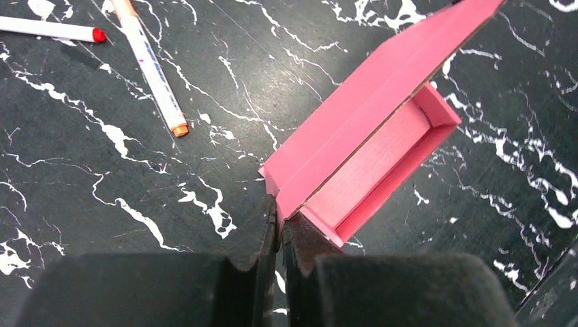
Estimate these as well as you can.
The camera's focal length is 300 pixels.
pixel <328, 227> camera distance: 22 centimetres
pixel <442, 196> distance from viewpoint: 24 centimetres
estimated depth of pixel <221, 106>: 23 centimetres
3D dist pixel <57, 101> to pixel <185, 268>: 25 centimetres
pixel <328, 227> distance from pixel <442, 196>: 10 centimetres
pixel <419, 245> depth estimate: 24 centimetres
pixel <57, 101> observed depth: 22 centimetres
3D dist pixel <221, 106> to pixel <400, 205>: 16 centimetres
